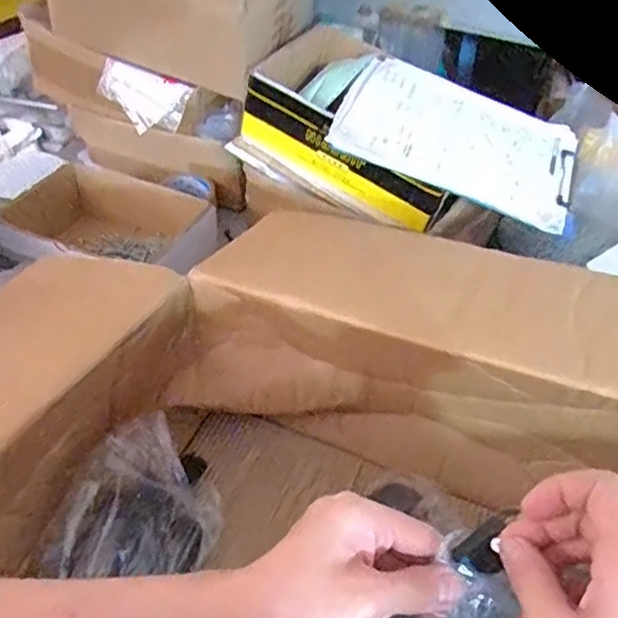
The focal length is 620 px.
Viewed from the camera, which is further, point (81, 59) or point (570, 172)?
point (81, 59)

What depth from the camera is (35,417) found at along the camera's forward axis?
0.451m

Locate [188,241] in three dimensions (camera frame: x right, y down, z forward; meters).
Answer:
(-0.160, -0.089, 0.821)

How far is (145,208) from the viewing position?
96.1 centimetres

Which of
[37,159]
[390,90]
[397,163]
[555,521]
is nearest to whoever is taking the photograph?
[555,521]

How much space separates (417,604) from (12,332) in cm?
41.8

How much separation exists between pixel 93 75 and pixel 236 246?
1.608 ft

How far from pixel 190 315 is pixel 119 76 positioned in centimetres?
46.0

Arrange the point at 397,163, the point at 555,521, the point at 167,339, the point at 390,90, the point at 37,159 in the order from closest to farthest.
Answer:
the point at 555,521
the point at 167,339
the point at 397,163
the point at 390,90
the point at 37,159

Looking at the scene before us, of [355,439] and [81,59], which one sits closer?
[355,439]

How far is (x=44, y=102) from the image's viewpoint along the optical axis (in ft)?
3.711

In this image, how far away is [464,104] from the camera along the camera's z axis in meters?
0.854

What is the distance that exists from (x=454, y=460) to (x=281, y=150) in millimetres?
477

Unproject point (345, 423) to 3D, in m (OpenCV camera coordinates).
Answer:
(0.038, 0.121, 0.661)

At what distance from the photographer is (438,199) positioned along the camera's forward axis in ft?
2.645

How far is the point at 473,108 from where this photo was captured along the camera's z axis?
0.852 metres

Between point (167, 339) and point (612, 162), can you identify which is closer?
point (167, 339)

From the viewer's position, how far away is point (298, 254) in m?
0.642

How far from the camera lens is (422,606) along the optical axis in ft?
1.058

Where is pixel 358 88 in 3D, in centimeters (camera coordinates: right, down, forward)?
(6.7, -29.5, 83.3)

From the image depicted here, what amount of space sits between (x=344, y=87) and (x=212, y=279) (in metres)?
0.406

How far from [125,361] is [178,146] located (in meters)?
0.459

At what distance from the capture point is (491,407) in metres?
0.592
